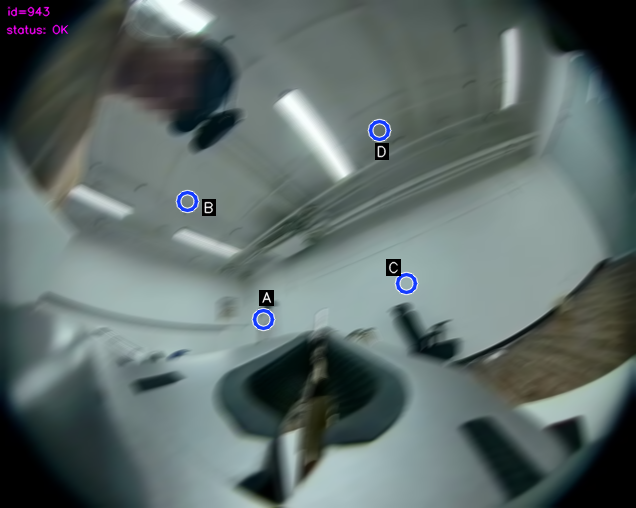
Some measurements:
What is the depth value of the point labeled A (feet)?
around 11.0 feet
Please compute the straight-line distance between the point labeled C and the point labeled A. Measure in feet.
around 10.3 feet
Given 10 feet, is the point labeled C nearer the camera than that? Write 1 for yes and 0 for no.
1
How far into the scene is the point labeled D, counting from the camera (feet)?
around 6.6 feet
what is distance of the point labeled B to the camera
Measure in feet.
around 6.8 feet
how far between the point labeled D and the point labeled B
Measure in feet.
around 11.7 feet
